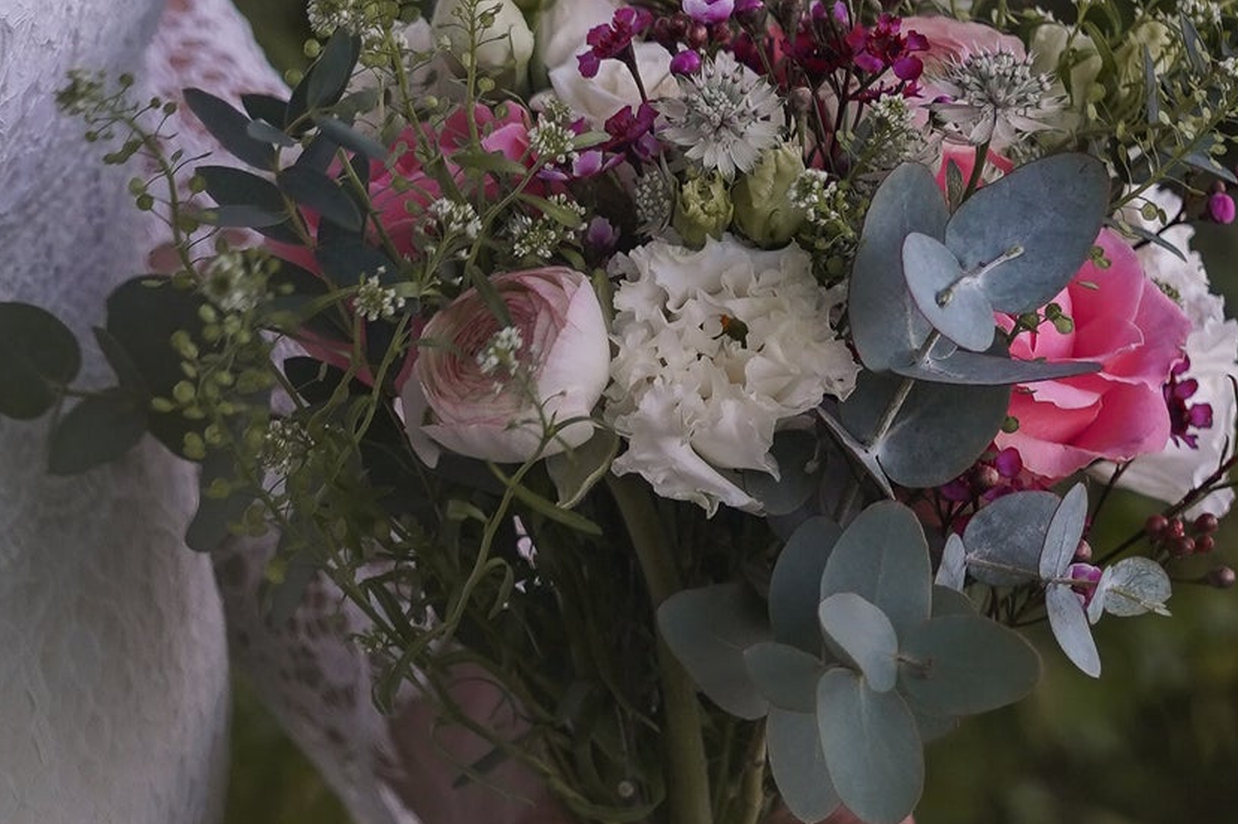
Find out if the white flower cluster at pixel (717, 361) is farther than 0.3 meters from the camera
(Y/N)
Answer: Y.
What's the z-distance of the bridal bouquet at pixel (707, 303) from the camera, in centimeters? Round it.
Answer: 67 centimeters.
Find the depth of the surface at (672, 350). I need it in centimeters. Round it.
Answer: 66 centimeters.
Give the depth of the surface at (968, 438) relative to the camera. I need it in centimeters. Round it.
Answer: 67 centimeters.
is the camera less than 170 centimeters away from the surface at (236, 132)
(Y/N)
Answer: Y.
